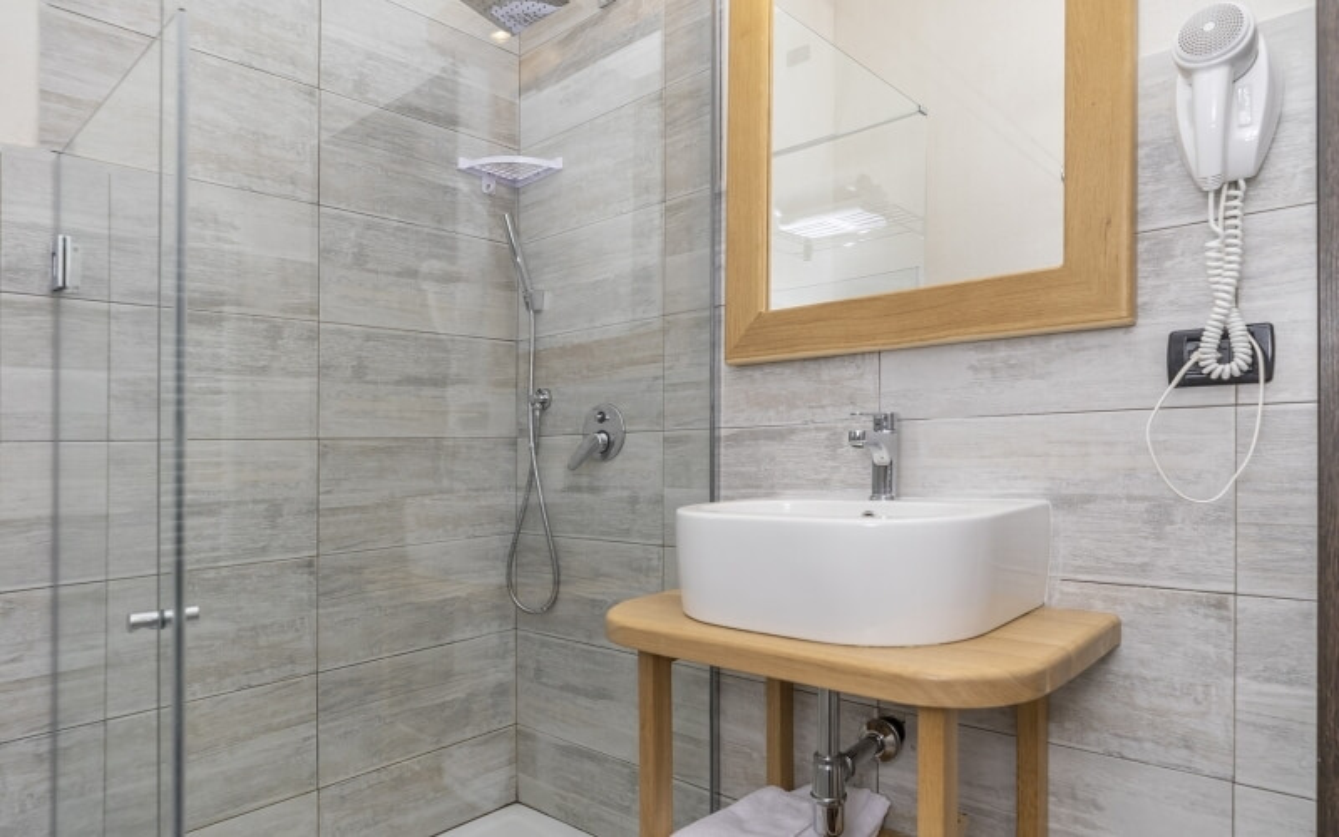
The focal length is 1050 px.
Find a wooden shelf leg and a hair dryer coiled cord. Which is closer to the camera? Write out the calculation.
Wooden shelf leg: at (780, 734), depth ≈ 147.4 cm
Hair dryer coiled cord: at (1221, 325), depth ≈ 115.4 cm
Compare the depths: 115.4 < 147.4
Closer: hair dryer coiled cord
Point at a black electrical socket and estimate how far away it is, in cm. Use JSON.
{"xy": [1199, 377], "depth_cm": 117.8}
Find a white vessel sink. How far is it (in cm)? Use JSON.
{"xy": [862, 566], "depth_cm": 109.0}
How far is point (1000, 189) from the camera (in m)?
1.35
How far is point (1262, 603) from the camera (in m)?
1.14
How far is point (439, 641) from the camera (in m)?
1.50
